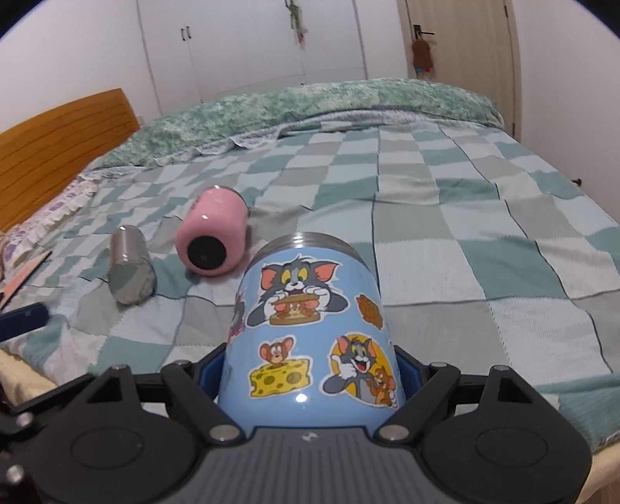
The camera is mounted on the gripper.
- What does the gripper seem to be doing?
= Holding a cup, either picking it up or placing it
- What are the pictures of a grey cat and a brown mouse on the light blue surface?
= Tom and Jerry cartoon stickers or prints
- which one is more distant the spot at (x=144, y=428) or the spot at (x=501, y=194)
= spot at (x=501, y=194)
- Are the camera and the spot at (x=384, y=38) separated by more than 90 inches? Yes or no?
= no
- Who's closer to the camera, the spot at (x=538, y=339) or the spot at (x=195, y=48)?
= spot at (x=538, y=339)
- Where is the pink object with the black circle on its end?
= It is lying on the checkered bedspread, next to a silver metallic object.
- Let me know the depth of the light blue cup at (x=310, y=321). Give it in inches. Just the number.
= 3.8
